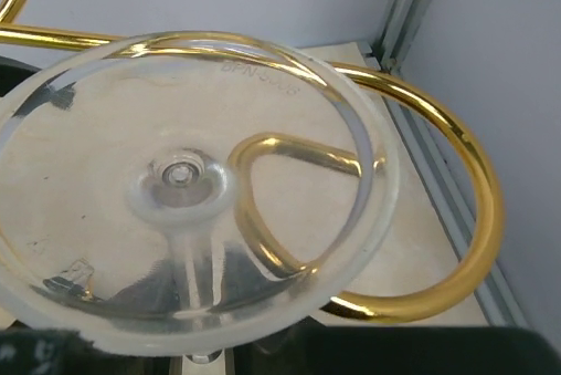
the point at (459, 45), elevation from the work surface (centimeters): 5.4
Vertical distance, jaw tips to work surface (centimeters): 20.3
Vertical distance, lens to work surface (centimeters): 34.1
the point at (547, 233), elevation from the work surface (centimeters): 2.5
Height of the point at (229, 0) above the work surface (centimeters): 5.7
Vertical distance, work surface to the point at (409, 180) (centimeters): 0.0
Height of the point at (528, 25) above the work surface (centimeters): 11.8
